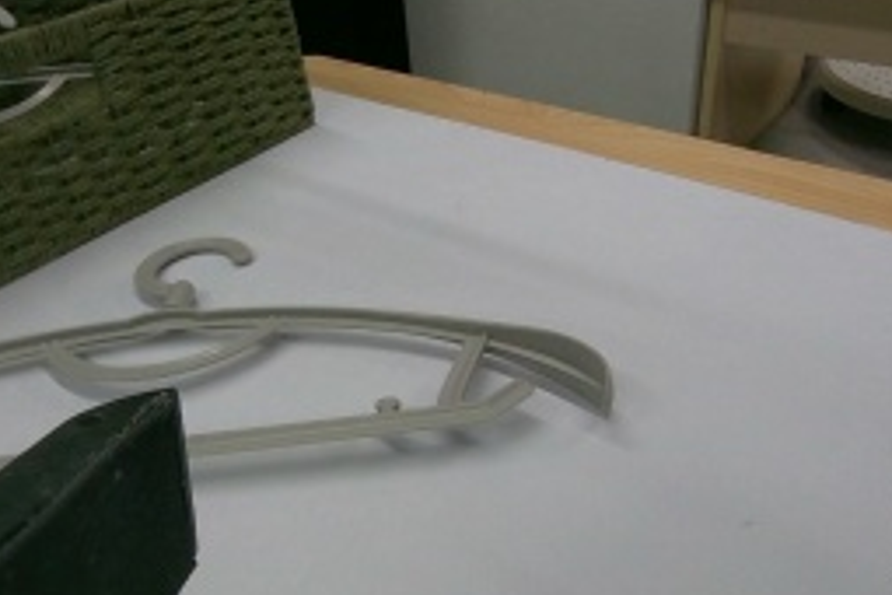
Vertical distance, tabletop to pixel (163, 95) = 6.3 centimetres.
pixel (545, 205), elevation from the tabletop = 0.0 centimetres.
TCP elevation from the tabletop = 15.0 centimetres.
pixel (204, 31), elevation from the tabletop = 8.9 centimetres.
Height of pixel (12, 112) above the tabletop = 8.1 centimetres.
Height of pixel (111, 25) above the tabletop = 10.9 centimetres.
